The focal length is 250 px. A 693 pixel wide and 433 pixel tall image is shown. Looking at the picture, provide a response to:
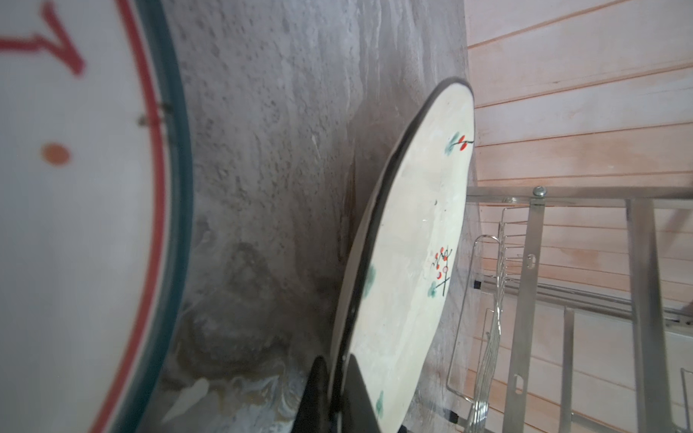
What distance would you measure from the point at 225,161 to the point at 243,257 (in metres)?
0.03

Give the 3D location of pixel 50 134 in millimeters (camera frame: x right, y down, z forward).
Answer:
(-49, -13, 40)

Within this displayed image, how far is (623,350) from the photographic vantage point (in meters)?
0.53

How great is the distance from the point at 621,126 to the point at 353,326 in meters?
0.43

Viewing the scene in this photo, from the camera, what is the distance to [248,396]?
0.09 metres

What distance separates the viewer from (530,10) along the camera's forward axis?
0.27 metres

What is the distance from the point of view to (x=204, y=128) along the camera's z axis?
0.07 m

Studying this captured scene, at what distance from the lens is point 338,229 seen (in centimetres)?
12.5

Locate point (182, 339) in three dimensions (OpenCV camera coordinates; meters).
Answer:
(-0.046, 0.032, 0.069)

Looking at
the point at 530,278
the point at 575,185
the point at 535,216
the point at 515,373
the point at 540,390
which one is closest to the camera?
the point at 515,373

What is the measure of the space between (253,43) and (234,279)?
0.232 feet

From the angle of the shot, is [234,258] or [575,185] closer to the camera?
[234,258]

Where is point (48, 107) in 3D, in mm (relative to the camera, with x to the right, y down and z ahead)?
(-49, -17, 40)

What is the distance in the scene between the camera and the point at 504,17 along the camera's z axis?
0.933 ft

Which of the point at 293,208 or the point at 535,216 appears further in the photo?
the point at 535,216

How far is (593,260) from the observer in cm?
50.9

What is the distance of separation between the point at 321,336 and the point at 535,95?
14.83 inches

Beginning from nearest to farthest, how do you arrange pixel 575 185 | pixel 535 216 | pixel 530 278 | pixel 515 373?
pixel 515 373
pixel 530 278
pixel 535 216
pixel 575 185

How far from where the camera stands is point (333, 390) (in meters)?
0.08

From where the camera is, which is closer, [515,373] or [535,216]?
[515,373]

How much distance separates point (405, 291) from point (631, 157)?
0.39 m

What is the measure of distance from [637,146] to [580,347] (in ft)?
1.42

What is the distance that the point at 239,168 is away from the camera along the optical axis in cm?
8.0
